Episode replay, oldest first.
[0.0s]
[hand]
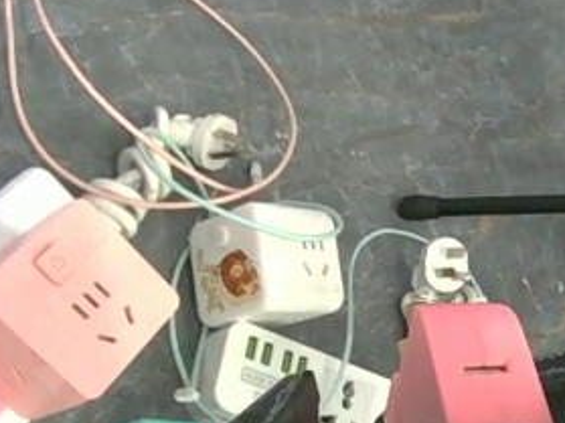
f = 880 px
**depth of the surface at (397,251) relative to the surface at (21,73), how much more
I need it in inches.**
4.8

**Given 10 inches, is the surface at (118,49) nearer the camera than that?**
No

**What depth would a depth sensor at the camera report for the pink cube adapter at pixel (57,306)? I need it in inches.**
13.7

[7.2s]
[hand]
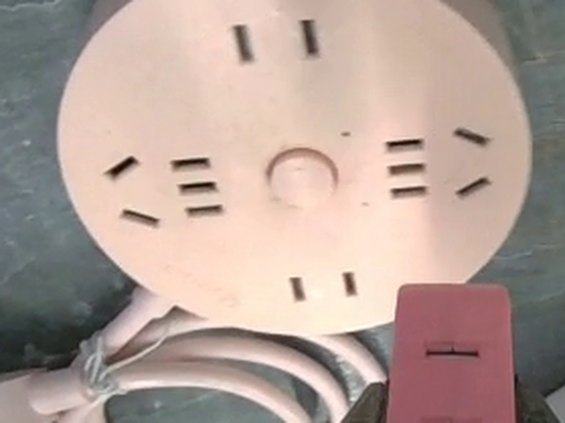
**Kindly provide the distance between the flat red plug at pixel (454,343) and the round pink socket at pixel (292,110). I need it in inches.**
3.1

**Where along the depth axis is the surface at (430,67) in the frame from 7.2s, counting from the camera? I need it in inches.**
6.9

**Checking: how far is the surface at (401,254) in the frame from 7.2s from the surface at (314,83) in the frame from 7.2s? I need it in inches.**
1.9

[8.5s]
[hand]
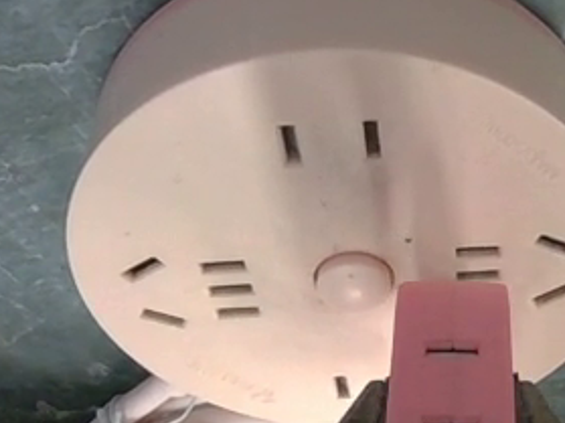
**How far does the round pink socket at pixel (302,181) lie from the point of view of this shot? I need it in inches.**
5.7

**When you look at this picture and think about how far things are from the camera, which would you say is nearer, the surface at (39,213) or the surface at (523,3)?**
surface at (523,3)

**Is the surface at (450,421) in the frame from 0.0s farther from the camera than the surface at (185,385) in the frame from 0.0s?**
No

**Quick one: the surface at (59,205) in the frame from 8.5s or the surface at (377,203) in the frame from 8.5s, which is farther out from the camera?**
surface at (59,205) in the frame from 8.5s

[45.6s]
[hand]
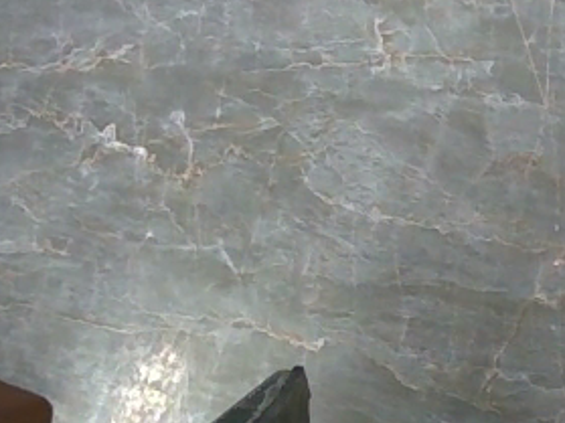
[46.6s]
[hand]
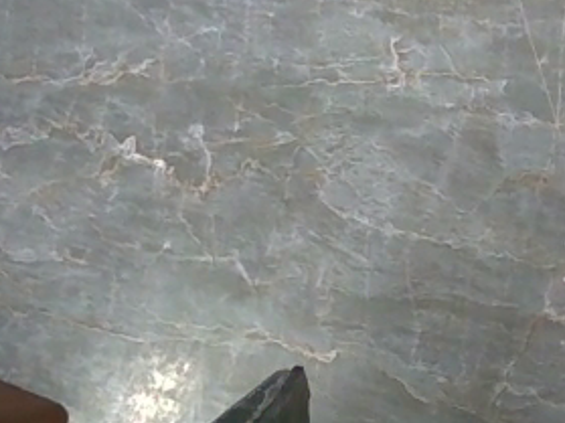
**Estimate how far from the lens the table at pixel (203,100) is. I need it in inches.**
14.1

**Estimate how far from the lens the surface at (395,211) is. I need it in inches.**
13.8

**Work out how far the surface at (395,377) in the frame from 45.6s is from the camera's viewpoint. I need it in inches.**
13.0

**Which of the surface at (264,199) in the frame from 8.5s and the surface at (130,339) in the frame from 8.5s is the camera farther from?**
surface at (130,339) in the frame from 8.5s

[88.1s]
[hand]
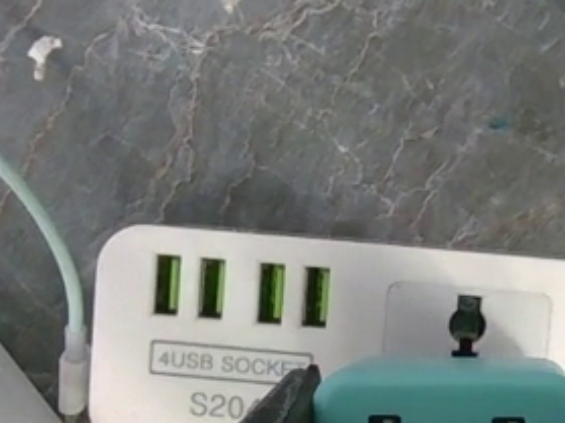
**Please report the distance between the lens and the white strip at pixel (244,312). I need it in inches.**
7.4

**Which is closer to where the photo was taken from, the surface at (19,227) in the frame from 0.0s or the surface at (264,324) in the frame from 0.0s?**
surface at (19,227) in the frame from 0.0s

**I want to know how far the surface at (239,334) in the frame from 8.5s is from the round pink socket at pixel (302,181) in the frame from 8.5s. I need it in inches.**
1.7

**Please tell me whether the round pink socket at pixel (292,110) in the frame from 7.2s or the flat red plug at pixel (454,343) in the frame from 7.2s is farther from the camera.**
round pink socket

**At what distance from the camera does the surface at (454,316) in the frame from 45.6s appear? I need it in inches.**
13.2

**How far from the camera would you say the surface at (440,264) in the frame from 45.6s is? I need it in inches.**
13.4

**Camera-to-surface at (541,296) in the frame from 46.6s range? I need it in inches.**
13.5

